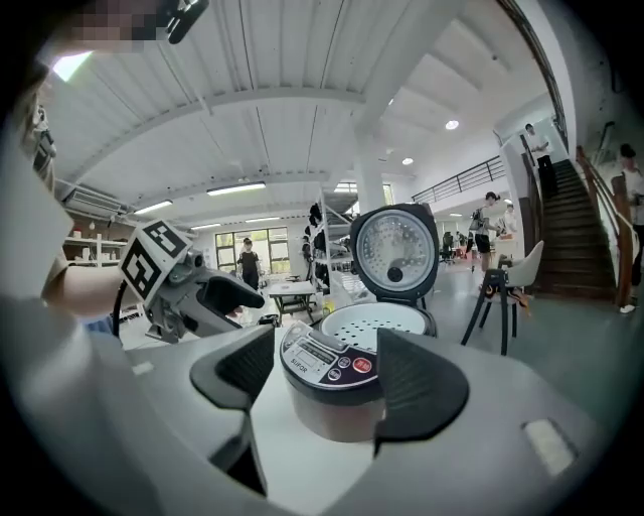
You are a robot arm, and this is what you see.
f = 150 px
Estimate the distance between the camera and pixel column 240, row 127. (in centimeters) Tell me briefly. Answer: Roughly 149 centimeters from the viewpoint.
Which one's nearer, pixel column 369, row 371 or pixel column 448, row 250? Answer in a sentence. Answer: Pixel column 369, row 371 is closest.
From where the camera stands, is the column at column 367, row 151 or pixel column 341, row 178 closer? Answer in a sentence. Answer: That would be the column at column 367, row 151.
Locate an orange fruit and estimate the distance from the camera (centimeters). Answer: I don't see any orange fruit in this image.
